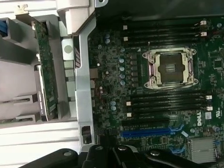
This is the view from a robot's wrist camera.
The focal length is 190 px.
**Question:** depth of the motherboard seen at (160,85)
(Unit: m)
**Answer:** Approx. 0.360 m.

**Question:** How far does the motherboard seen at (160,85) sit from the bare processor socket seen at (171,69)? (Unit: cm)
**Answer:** Approx. 3.8 cm.

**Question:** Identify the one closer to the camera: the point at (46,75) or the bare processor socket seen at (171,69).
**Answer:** The point at (46,75).

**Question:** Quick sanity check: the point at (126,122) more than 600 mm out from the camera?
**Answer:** Nope.

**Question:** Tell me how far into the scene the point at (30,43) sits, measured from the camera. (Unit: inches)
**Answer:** Approx. 13.7 in.

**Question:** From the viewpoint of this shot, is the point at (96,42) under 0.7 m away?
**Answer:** Yep.

